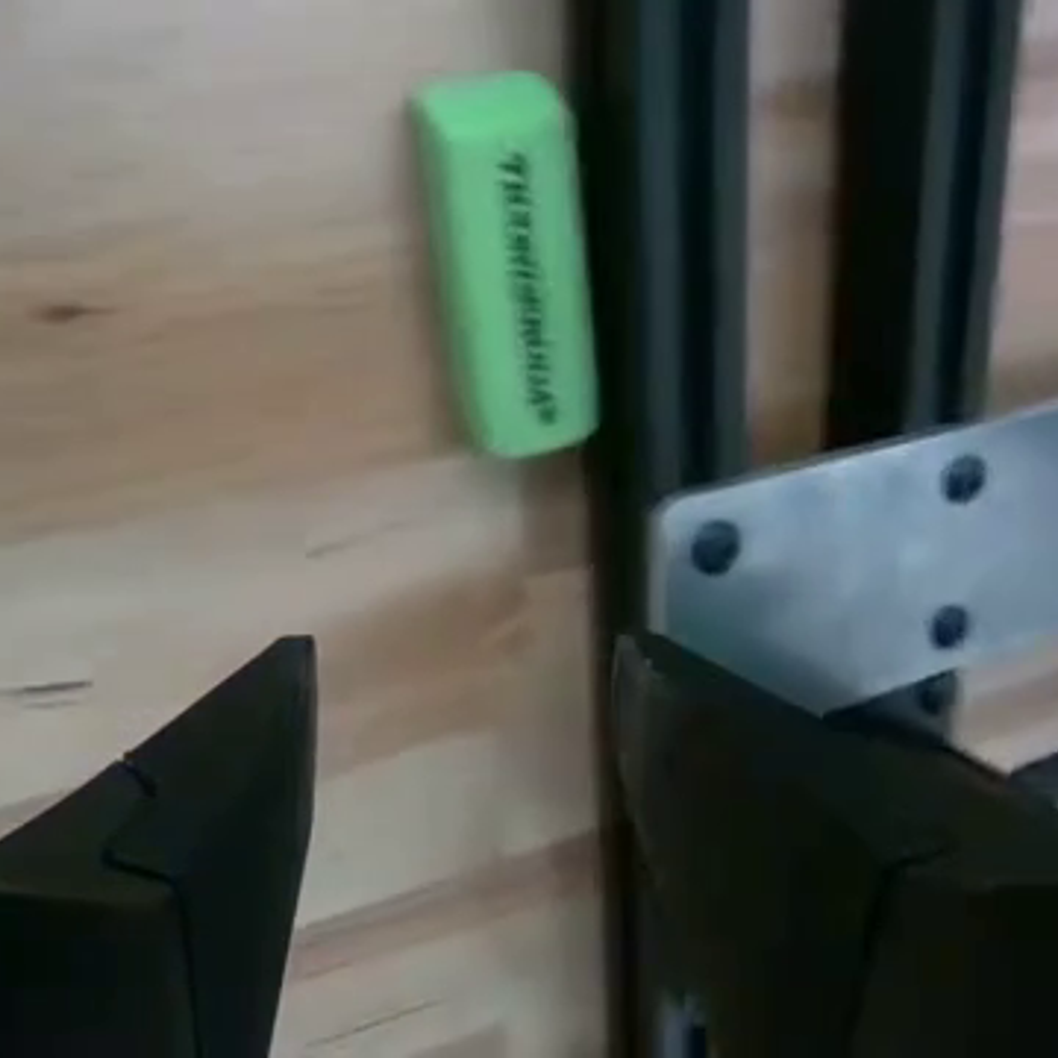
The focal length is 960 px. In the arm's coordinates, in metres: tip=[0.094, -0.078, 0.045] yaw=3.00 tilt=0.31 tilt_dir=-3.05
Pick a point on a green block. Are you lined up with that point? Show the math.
Green block: at (506, 265)
Going straight down, the gripper lands at: (350, 534)
Gap right in the picture ≈ 0.023 m
Gap up in the picture ≈ 0.045 m
Picture right, in the arm's axes = (cos(yaw), sin(yaw)) = (cos(3.00), sin(3.00)) = (-0.990, 0.141)
Picture up, in the arm's axes = (-sin(yaw), cos(yaw)) = (-0.141, -0.990)
Move = gap right × picture right + gap up × picture up = 0.023 × (-0.990, 0.141) + 0.045 × (-0.141, -0.990) = (-0.029, -0.041) m
Target = tip + move = (0.094, -0.078) + (-0.029, -0.041) = (0.065, -0.119) m
Distance to move = √((-0.029)² + (-0.041)²) = 0.050 m
Lined up (within 0.02 m)? 0.050 ≥ 0.02, so no
